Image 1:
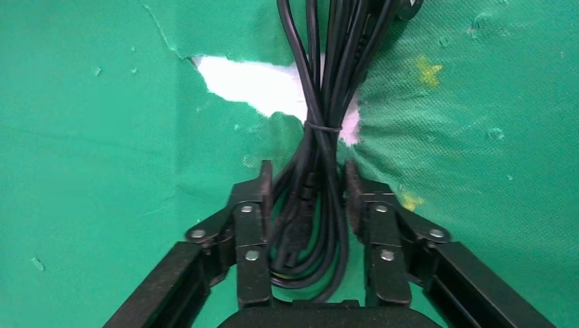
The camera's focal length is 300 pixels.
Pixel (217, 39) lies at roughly 0.142 meters from the camera.
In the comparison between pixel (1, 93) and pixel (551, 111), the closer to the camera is pixel (551, 111).
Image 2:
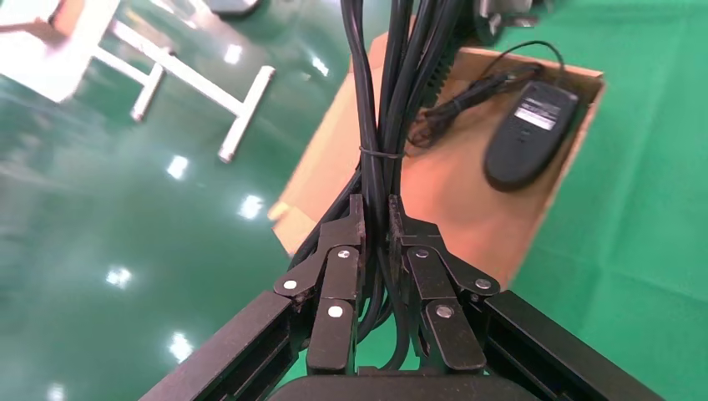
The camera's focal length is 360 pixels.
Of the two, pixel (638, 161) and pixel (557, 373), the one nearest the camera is pixel (557, 373).
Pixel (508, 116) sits 0.341 meters from the camera.
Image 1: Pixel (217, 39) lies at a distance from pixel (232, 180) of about 0.069 meters.
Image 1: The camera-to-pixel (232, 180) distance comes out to 0.155 meters.
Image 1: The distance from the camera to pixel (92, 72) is 0.164 meters.
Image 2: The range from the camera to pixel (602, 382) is 0.075 meters.
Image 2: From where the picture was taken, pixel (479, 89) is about 0.377 meters away.
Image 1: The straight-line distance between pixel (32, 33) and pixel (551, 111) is 0.261 meters.
